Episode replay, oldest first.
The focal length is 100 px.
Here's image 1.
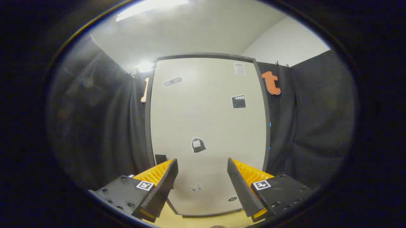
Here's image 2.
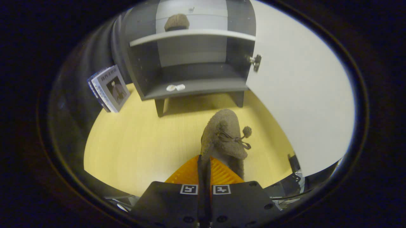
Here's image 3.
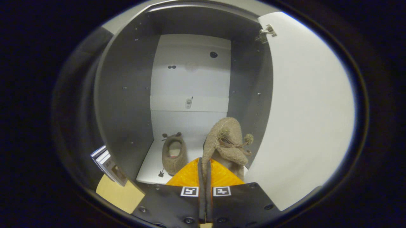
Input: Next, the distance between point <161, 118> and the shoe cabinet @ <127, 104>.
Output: around 235 millimetres
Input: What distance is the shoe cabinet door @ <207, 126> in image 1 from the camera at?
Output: around 244 millimetres
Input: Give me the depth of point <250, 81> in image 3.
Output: around 290 millimetres
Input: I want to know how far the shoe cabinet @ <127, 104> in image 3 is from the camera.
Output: around 203 millimetres
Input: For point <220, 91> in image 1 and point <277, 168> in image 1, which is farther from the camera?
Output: point <277, 168> in image 1
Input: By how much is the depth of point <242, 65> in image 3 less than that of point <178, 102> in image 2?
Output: 106 millimetres
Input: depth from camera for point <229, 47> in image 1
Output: around 1325 millimetres
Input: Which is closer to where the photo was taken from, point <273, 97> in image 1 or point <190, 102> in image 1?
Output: point <190, 102> in image 1
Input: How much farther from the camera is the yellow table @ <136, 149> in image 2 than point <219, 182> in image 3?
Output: 203 millimetres
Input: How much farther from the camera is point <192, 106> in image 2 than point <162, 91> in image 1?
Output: 171 millimetres
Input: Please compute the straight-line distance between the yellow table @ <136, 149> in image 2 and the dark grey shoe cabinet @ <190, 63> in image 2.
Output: around 526 millimetres
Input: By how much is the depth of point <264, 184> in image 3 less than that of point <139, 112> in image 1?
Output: 568 millimetres
